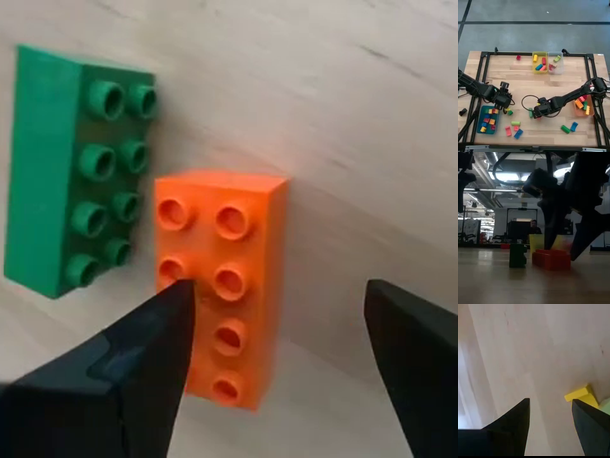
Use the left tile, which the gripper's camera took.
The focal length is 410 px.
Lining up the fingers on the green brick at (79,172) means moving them 2.1 inches left and 1.3 inches up.
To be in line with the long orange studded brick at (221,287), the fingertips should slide 0.7 inches left.
